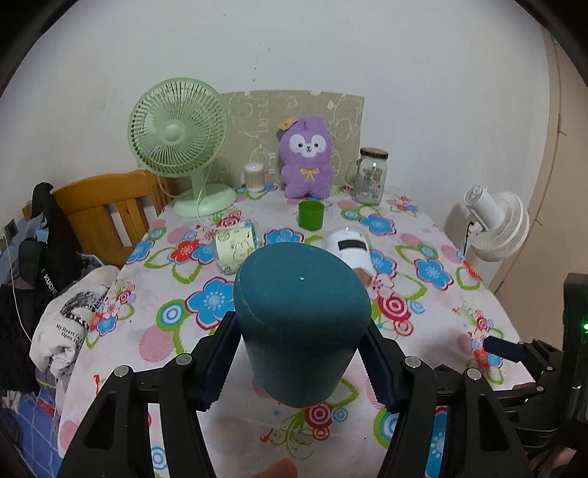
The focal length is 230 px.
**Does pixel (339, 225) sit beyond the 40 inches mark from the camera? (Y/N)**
N

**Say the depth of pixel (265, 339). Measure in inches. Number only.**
3.3

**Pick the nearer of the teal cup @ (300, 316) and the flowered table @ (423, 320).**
teal cup

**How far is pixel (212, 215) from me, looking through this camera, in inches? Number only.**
19.7

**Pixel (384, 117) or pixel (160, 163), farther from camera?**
pixel (384, 117)

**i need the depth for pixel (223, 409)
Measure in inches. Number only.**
7.3

